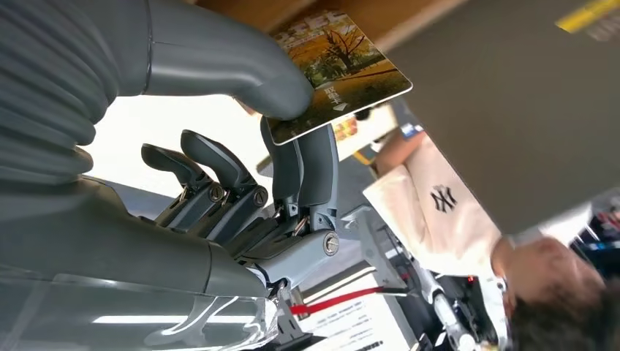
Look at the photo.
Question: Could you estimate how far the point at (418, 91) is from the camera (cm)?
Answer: 34.9 cm

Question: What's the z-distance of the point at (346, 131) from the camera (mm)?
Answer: 533 mm

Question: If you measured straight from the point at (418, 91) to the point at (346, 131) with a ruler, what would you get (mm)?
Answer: 193 mm

